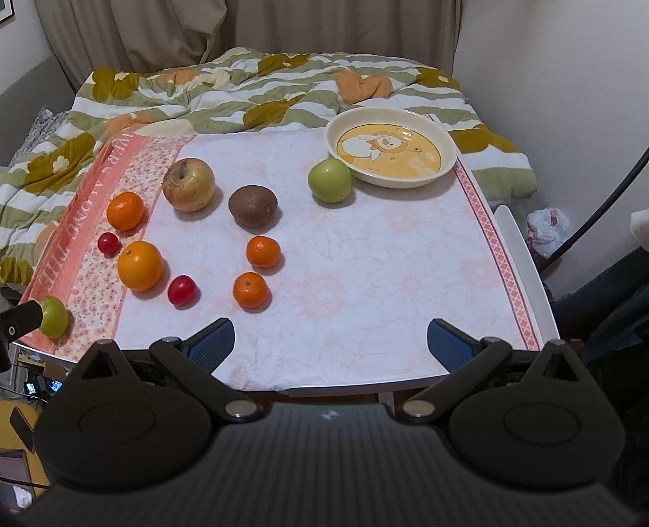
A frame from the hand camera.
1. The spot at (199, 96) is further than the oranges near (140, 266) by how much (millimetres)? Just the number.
634
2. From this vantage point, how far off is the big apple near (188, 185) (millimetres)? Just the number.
341
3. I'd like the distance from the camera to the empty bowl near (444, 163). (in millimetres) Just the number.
418
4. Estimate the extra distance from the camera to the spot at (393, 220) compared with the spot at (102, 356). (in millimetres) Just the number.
303
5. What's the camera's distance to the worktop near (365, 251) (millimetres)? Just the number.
343
